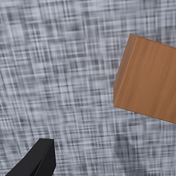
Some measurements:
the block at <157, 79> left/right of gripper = Right
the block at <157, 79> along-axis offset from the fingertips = 4.3 centimetres
